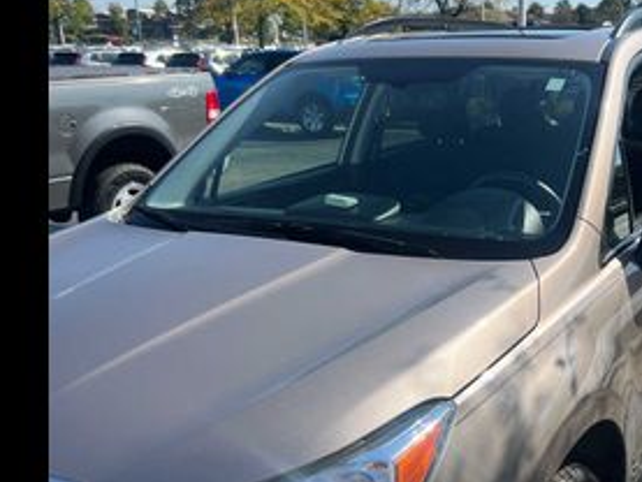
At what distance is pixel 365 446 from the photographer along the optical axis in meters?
1.89

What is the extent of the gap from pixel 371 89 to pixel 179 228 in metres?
0.99

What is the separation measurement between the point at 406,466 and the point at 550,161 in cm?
140

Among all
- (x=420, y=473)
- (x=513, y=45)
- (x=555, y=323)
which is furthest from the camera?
(x=513, y=45)

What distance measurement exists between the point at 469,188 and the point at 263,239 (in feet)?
2.12

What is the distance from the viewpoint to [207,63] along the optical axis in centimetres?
2630

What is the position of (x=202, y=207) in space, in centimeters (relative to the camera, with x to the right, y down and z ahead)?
(-39, -11, 339)

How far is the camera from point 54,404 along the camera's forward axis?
213 centimetres

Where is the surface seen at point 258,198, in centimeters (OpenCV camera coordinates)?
(-21, -14, 340)

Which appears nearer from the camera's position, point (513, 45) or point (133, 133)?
point (513, 45)

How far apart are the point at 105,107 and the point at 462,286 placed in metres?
6.69

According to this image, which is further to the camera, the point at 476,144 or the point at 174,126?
the point at 174,126

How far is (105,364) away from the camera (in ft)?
7.46

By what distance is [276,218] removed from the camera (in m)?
3.16

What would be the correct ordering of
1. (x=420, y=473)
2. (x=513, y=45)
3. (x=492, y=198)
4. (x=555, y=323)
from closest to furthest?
(x=420, y=473), (x=555, y=323), (x=492, y=198), (x=513, y=45)

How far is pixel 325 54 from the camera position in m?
4.00

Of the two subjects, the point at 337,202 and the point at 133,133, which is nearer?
the point at 337,202

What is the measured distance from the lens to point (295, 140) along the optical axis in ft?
13.0

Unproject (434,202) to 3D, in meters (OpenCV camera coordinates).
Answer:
(0.35, -0.12, 3.07)

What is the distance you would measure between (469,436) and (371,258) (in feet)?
2.87

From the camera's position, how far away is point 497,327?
223cm

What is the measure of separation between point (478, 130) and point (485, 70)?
1.02 feet

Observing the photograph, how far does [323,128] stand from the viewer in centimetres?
388
